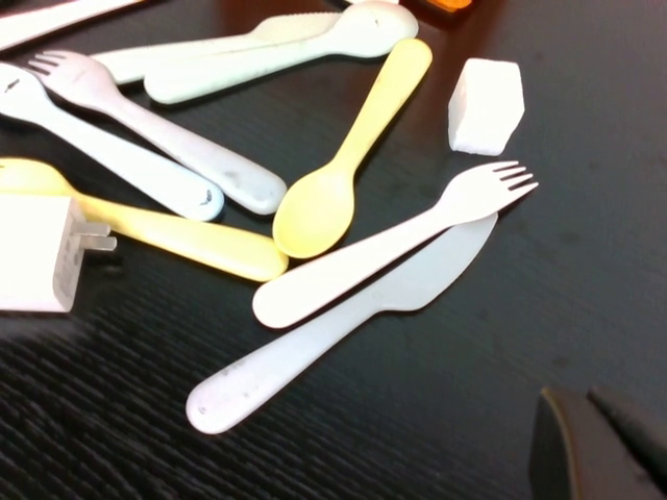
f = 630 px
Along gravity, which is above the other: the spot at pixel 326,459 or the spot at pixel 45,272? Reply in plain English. The one that's higher is the spot at pixel 45,272.
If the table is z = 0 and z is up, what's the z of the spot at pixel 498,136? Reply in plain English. Measured up from the table, the spot at pixel 498,136 is at 1.6 centimetres.
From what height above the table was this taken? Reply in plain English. The lens's height over the table is 26.0 centimetres.
